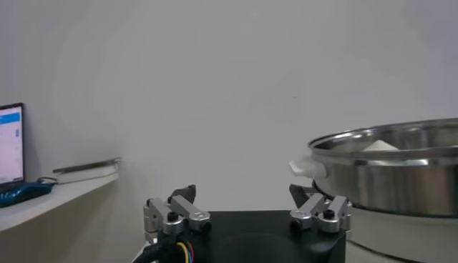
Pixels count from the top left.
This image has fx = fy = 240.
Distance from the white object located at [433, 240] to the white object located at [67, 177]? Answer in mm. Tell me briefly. I get 719 millimeters.
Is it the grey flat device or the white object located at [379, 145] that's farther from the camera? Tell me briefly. The grey flat device.
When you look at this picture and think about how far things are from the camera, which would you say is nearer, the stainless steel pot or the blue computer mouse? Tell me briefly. I'd say the stainless steel pot.
